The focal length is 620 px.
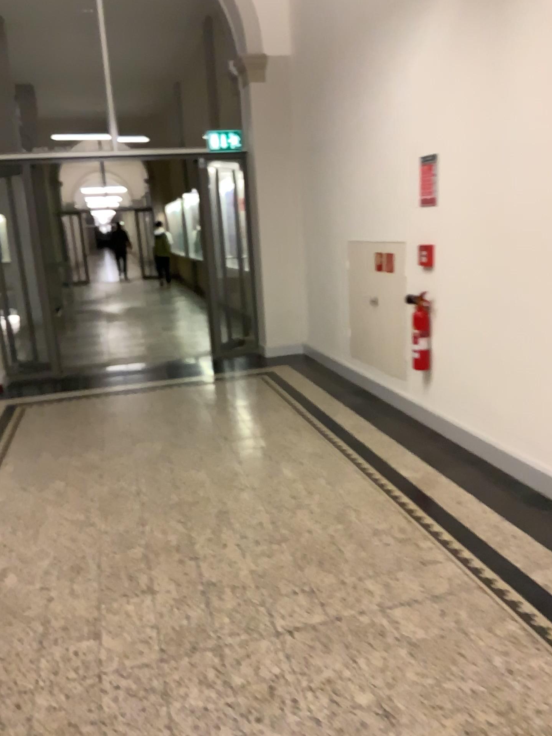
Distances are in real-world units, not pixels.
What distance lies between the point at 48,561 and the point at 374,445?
80.6 inches

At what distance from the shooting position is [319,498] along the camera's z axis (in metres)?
3.23

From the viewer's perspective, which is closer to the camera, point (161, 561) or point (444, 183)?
point (161, 561)

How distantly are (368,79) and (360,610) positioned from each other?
3.65 meters

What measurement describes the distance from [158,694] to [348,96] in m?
4.32

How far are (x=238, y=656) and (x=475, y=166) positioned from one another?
2709 mm

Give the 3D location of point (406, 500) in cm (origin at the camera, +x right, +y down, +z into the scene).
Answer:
(66, 67, 313)

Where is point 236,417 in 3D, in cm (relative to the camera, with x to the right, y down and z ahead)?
(-30, 38, 472)

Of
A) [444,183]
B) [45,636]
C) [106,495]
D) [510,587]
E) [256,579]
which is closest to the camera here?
[45,636]

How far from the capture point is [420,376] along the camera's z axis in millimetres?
4158

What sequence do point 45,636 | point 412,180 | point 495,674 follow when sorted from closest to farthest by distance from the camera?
point 495,674, point 45,636, point 412,180

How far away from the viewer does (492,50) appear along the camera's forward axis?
3.08 meters

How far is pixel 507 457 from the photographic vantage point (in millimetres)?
3346

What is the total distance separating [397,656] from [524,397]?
1.65 m

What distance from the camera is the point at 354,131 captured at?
4751 mm

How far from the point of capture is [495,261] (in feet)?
10.7

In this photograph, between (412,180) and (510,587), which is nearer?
(510,587)

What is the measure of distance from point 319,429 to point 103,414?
1778mm

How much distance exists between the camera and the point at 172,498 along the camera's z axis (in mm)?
3331

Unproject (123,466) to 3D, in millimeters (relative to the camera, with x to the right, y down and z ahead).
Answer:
(-936, 604, 3812)

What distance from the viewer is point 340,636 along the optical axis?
84.1 inches

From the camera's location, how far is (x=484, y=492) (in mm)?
3157

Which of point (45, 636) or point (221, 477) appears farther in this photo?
point (221, 477)
